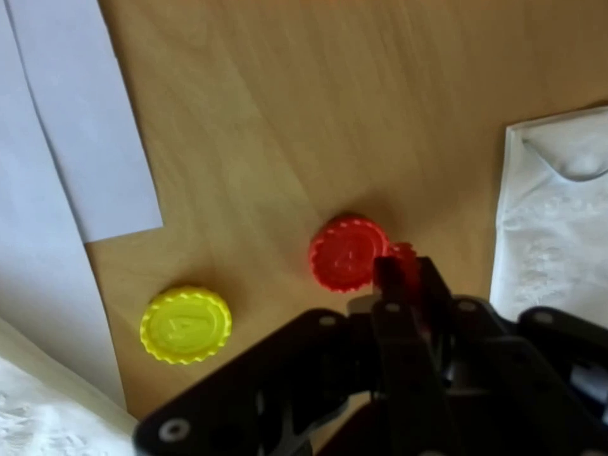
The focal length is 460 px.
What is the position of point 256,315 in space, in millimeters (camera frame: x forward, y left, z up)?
(180, 18, -34)

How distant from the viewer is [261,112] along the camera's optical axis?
0.145 meters

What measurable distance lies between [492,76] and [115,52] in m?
0.121

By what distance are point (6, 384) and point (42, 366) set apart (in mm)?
11

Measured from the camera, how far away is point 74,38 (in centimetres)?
12.3

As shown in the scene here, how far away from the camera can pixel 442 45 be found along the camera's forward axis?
0.150 metres

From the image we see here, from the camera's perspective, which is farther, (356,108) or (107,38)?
(356,108)

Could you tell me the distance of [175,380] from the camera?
0.184m

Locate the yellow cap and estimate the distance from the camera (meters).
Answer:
(186,324), 0.168 meters

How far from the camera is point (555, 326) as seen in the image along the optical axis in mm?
113

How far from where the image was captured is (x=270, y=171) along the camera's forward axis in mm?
154

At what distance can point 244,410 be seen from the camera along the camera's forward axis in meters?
0.090

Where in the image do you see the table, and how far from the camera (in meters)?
[218,127], 0.144 meters

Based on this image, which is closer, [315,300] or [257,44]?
[257,44]

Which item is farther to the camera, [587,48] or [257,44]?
[587,48]

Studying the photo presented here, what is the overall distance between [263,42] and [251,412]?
10.1 centimetres

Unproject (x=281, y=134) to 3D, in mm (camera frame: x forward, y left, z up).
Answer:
(150, 7, 30)

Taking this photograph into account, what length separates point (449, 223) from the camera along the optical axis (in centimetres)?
18.3
